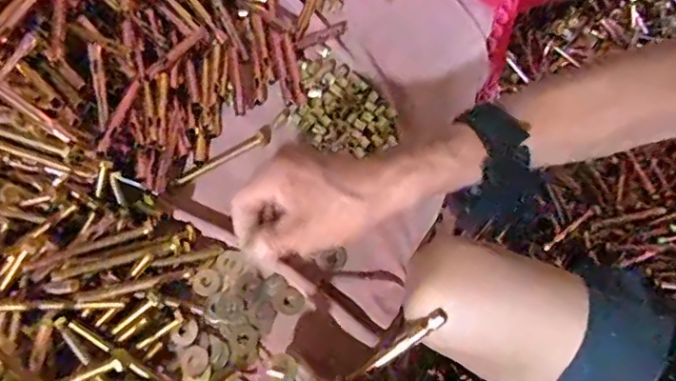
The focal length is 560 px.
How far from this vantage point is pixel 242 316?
0.498 m

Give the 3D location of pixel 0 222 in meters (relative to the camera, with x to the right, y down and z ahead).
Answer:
(-0.287, 0.027, 0.473)

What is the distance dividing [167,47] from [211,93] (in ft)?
0.255

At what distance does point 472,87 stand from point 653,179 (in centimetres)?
43.5

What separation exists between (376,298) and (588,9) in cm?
80.0

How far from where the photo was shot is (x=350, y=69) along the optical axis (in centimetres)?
60.1

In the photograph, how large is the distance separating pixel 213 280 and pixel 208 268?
0.012 metres

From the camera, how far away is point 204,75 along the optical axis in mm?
595

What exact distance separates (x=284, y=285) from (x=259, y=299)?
2.6 cm

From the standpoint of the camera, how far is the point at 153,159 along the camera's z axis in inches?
21.01

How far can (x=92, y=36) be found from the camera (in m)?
0.540

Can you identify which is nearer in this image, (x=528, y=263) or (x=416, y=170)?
(x=416, y=170)

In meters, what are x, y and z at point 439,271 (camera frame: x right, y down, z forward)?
(0.088, 0.070, 0.481)

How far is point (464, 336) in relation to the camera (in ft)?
1.537

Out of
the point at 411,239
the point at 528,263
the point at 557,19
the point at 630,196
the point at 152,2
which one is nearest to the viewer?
the point at 528,263

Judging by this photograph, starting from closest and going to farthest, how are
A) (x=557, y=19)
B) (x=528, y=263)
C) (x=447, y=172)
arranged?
(x=447, y=172)
(x=528, y=263)
(x=557, y=19)

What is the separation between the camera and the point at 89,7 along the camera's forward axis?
57.9cm

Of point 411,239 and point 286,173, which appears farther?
point 411,239

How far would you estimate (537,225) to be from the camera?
0.878 m

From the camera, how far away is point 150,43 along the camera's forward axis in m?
0.588

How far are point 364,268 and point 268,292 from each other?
0.091 meters

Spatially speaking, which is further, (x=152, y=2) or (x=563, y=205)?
(x=563, y=205)

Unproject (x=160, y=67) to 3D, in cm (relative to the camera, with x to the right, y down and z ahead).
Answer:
(-17.9, -12.5, 56.1)
